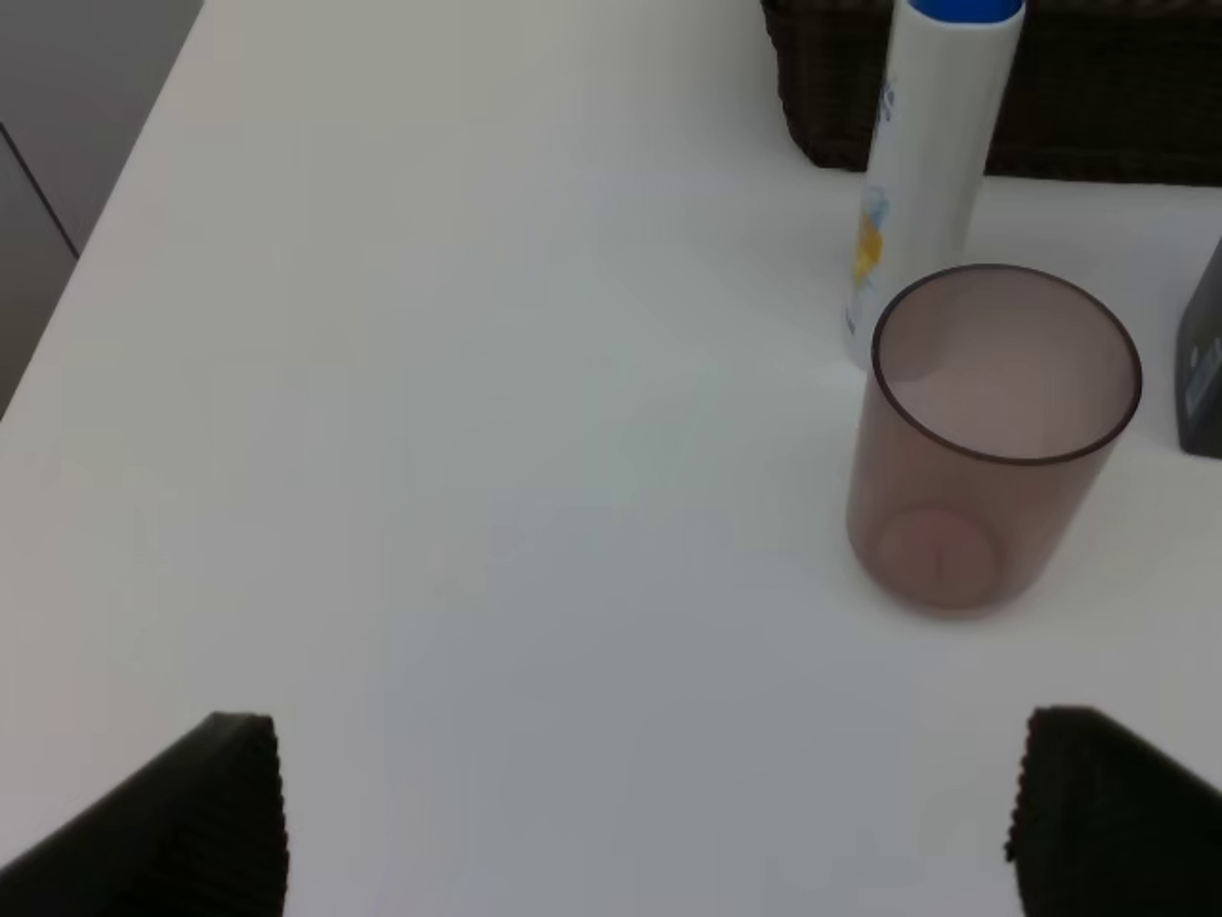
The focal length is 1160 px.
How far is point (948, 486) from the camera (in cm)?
29.8
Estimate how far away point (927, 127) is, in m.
0.335
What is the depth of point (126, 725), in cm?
35.3
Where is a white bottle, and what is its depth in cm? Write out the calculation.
Pixel: (927, 172)
Edges: (868, 170), (979, 190)
Size in the image = sqrt((979 - 868)^2 + (190 - 170)^2) = 113 px
Actual size ≈ 3.4 cm
Distance = focal length * actual size / size in the image = 1160 * 3.4 / 113 = 34.9 cm
